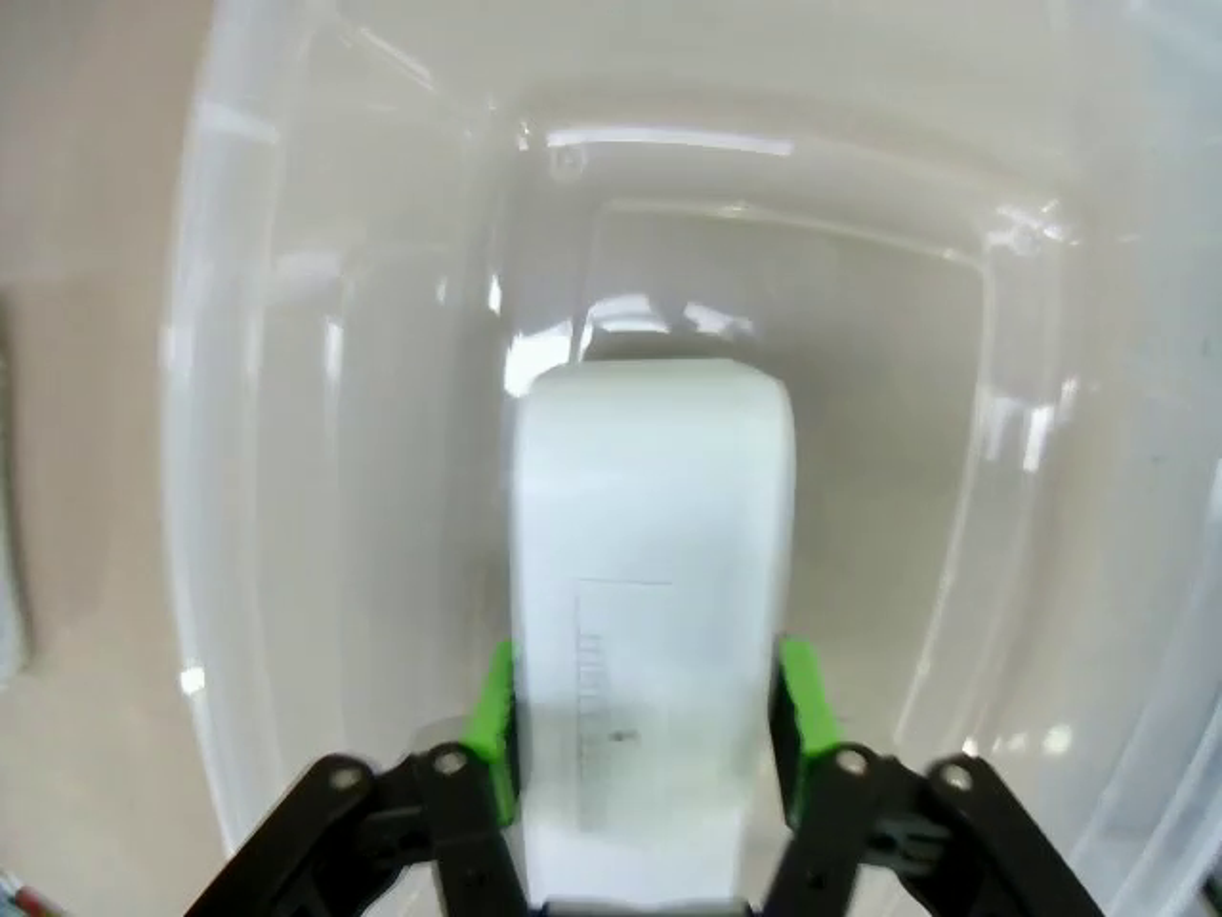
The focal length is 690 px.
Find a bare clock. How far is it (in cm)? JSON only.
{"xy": [648, 575], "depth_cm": 12.2}
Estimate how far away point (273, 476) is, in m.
0.203
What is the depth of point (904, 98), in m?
0.153
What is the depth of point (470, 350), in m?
0.186
